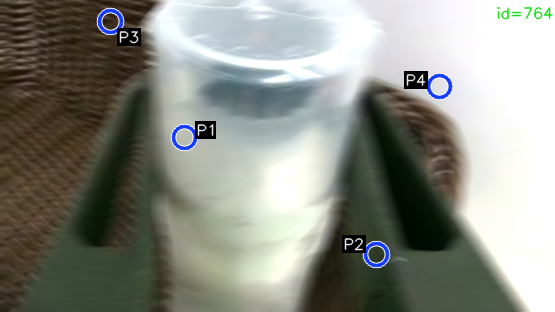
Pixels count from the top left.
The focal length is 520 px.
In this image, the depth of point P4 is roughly twenty-four centimetres.
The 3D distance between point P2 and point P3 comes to twenty-five centimetres.
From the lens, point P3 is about thirty centimetres away.
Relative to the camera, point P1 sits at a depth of ten centimetres.
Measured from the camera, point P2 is nine centimetres away.
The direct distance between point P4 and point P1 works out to seventeen centimetres.
